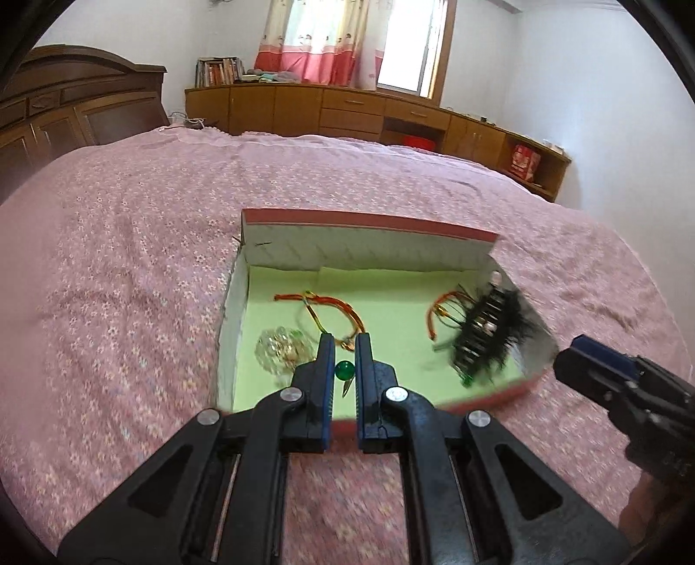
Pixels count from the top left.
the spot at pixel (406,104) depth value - 1.82 metres
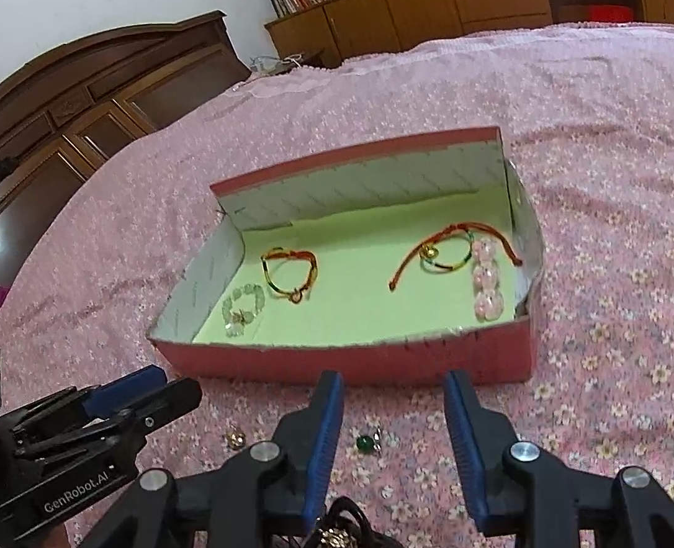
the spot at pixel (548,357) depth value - 0.18 metres
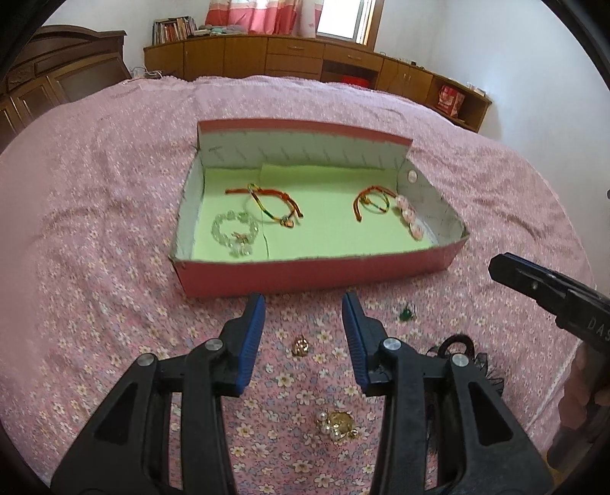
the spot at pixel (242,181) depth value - 0.27 metres
